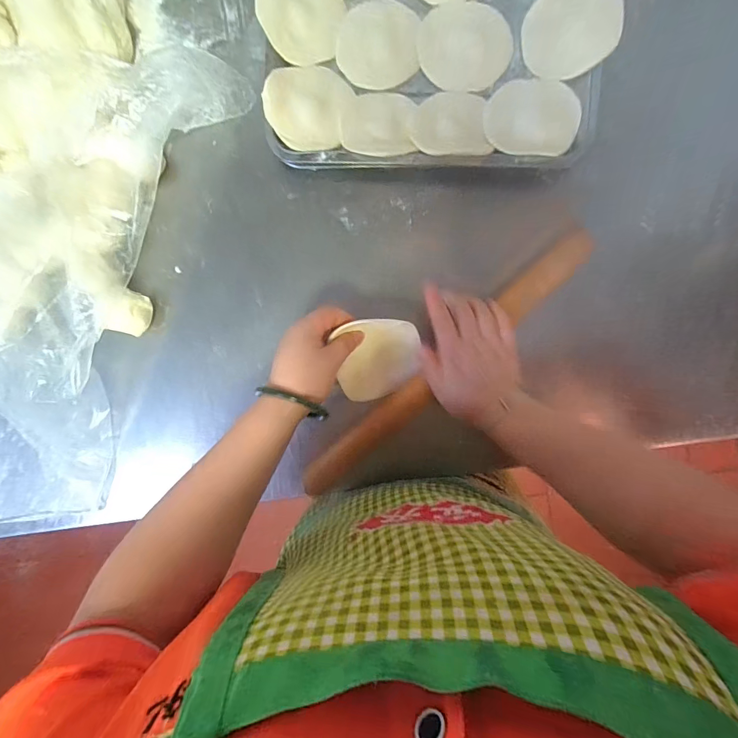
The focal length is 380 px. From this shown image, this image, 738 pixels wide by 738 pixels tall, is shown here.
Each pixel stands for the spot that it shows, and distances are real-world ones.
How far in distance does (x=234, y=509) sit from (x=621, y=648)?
24.9 centimetres

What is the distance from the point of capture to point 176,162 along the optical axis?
43.7 centimetres

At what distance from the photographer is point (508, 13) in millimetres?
398

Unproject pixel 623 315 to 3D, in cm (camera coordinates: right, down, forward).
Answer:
(28.2, -5.9, 41.7)

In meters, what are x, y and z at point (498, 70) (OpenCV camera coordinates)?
(0.139, -0.320, 0.404)

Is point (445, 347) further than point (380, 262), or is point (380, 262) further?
point (380, 262)

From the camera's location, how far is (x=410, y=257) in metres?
0.421

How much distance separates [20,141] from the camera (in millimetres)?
402

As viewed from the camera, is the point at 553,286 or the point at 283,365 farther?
the point at 553,286

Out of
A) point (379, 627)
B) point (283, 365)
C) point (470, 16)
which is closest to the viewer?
point (379, 627)

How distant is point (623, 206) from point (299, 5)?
40.7cm

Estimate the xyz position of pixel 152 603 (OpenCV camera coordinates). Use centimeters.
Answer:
(-14.5, 15.7, 25.1)

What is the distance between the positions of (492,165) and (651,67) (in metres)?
0.210

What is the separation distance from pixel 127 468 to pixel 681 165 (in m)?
0.719

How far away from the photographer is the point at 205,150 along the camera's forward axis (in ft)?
1.430

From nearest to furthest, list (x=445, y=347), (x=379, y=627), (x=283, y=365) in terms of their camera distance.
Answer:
(x=379, y=627)
(x=283, y=365)
(x=445, y=347)

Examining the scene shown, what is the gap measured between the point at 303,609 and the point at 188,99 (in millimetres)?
469

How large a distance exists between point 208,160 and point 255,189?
67 millimetres

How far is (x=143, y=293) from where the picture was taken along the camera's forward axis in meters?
0.436

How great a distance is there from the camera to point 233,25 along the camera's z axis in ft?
1.404

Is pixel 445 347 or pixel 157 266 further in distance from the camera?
pixel 157 266

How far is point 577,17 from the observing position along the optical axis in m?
0.379

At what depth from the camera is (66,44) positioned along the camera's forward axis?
37.8 cm
